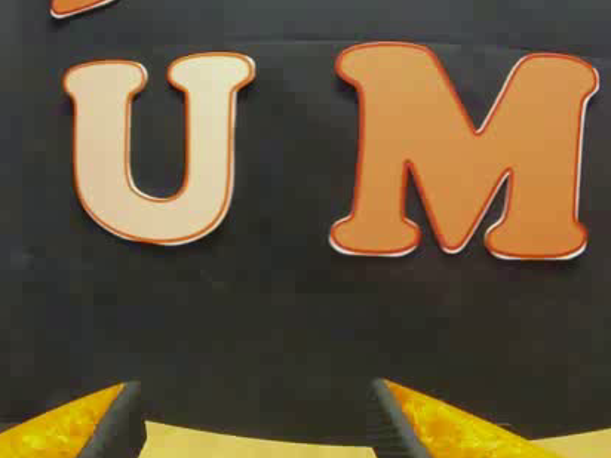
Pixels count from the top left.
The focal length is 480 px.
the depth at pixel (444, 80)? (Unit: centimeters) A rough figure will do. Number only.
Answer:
57
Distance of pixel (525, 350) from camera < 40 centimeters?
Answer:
no
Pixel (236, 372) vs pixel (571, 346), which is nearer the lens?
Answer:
pixel (571, 346)
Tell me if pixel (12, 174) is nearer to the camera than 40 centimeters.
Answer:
no
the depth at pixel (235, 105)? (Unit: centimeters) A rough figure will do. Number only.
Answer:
63
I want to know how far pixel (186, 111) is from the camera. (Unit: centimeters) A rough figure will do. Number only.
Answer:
64
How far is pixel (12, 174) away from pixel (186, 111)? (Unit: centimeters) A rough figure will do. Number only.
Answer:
36
